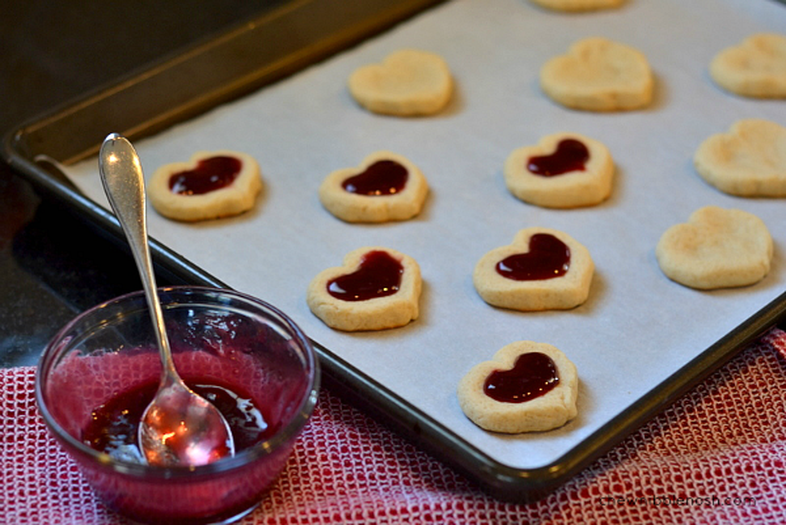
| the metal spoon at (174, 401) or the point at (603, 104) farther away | The point at (603, 104). |
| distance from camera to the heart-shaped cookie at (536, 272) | 597 mm. |
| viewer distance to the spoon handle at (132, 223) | 531 mm. |
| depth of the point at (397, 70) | 735 mm. |
